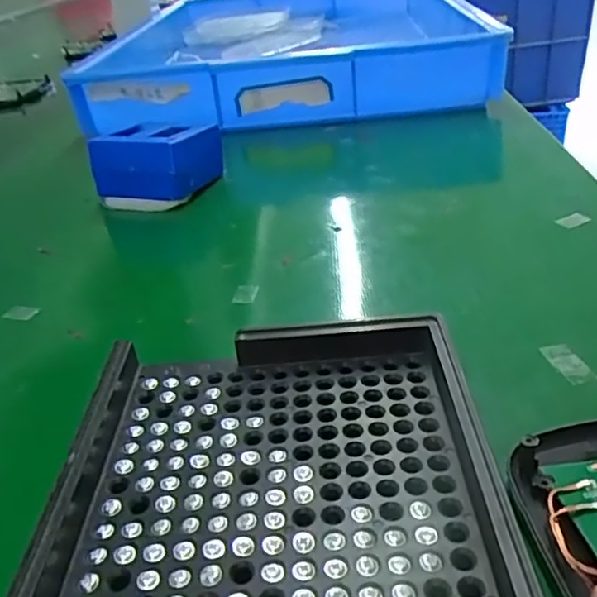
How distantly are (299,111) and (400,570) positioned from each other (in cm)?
33.8

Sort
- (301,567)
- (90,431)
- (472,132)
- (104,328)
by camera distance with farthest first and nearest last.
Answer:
(104,328) → (472,132) → (90,431) → (301,567)

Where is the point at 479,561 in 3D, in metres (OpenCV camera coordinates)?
(0.034, 0.049, 0.116)

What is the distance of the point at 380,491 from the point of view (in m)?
0.131

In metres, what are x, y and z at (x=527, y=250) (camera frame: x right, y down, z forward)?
(0.093, -0.020, 0.251)

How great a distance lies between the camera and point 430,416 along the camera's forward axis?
149 mm

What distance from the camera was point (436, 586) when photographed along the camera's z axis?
0.112m

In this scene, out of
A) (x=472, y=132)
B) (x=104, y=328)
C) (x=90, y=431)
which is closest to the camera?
(x=90, y=431)

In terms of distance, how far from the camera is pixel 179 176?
30.0cm

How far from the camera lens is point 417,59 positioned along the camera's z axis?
380 mm

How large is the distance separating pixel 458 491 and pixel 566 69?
1.776 m

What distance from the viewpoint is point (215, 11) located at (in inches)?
27.77

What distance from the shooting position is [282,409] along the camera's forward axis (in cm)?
15.6

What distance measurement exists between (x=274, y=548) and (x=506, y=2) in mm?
1677

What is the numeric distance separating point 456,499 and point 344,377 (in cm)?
4.6

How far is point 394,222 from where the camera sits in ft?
0.906

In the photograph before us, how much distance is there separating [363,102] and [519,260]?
0.647ft

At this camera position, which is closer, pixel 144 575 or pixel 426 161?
pixel 144 575

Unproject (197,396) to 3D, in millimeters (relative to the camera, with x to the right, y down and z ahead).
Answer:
(-27, 26, 163)

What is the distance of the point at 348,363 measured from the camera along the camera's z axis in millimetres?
170

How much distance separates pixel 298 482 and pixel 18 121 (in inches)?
20.71

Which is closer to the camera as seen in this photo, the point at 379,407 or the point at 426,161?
the point at 379,407

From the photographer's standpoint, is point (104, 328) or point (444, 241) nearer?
point (444, 241)
